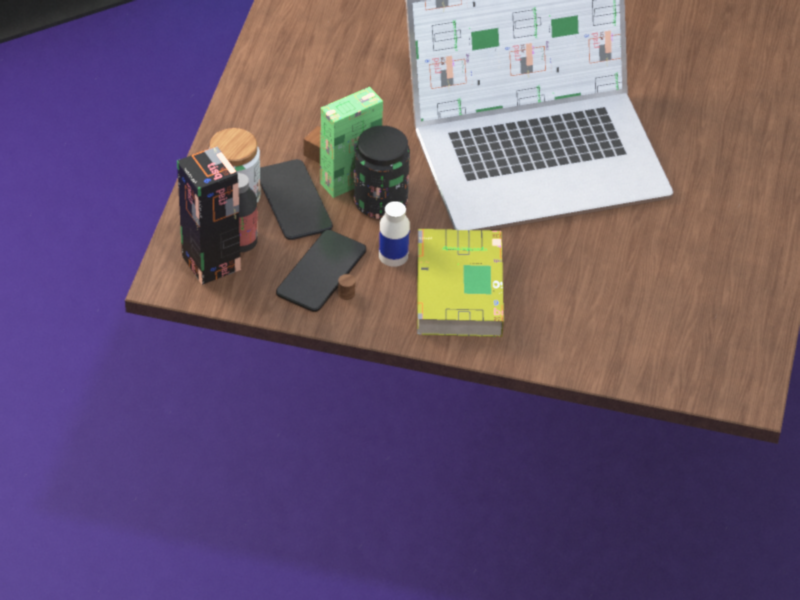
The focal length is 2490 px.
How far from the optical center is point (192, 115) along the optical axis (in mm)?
4984

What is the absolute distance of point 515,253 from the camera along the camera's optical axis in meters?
3.81

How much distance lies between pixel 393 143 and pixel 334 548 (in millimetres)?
835

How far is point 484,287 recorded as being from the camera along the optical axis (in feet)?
12.17

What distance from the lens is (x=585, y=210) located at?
12.666ft

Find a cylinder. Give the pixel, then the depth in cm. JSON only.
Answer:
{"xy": [346, 287], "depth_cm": 371.1}

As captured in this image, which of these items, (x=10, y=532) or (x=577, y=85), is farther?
(x=10, y=532)

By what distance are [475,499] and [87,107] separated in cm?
123.4

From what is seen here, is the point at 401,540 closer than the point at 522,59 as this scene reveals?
No

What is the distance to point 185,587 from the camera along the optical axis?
420.7 centimetres

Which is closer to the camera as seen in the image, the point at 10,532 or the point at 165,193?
the point at 10,532

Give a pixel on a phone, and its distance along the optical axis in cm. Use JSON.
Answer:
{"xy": [321, 270], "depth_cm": 375.9}

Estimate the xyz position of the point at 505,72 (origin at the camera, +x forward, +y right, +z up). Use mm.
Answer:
(3968, 168, 362)

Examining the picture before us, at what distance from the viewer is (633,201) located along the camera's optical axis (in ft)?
12.71

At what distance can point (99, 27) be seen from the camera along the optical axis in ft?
16.91

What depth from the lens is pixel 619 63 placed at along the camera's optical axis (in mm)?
4012

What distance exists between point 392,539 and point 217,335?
56.3 centimetres

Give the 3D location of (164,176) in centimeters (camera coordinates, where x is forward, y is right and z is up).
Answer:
(486.6, -46.0, 24.1)

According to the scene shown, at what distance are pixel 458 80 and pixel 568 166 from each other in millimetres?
223
